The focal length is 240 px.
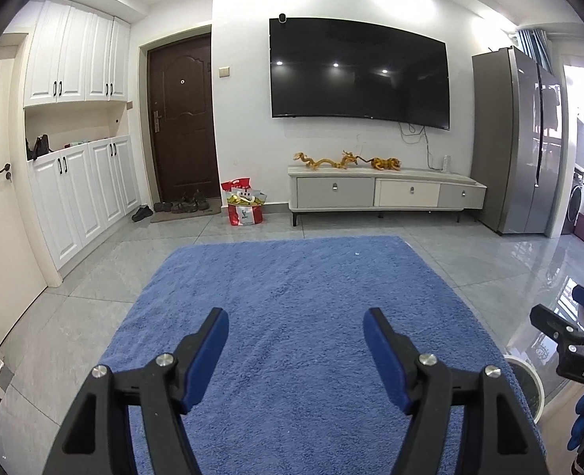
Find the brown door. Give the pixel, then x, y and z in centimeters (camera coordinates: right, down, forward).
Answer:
[181,123], at (-122.0, -127.0, 228.3)

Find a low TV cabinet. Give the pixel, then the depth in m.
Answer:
(383, 190), 1.736 m

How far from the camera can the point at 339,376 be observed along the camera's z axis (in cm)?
25.4

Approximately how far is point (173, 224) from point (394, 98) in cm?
220.8

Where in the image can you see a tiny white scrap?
[356,254]

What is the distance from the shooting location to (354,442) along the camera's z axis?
17.4cm

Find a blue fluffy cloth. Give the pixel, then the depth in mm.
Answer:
(300,317), 352 mm

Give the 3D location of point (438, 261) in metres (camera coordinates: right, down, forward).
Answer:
(0.905, 0.141, 1.302)

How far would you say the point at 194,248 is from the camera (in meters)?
0.565

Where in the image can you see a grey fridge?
(517, 139)

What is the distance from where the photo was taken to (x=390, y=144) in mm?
1837

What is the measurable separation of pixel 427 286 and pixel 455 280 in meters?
1.000

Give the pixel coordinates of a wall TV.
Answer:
(359, 67)

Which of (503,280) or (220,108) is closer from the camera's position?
(503,280)

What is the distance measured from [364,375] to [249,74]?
2.031 meters

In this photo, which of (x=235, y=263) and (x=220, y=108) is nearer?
(x=235, y=263)

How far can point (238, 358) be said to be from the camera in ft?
0.932

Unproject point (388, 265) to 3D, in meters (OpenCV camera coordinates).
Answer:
(0.194, 0.055, 0.462)

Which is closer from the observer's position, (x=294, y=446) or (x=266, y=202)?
(x=294, y=446)

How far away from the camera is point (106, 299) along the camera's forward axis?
107.5 centimetres

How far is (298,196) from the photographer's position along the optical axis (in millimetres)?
1738

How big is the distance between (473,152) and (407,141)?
0.799 m

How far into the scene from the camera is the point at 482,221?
181.5 cm
